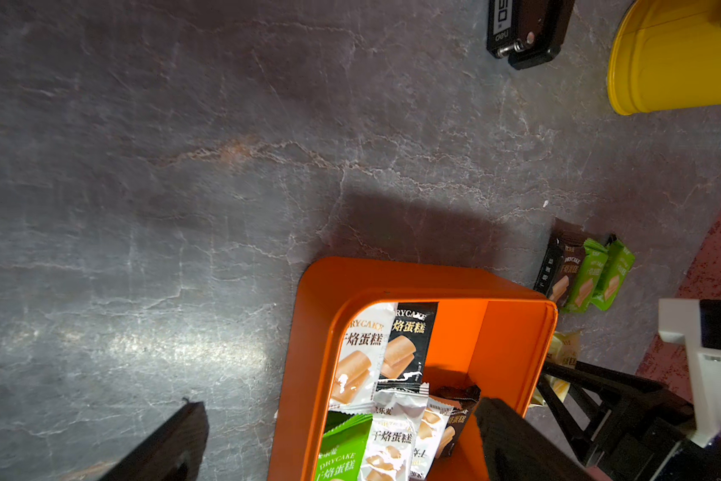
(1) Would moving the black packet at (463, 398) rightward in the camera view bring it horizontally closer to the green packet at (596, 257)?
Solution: yes
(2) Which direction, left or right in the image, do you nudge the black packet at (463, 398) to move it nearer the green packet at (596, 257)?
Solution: right
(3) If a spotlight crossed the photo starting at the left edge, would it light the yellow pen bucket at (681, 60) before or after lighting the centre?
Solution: after
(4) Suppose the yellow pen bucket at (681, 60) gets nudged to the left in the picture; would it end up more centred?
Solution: yes
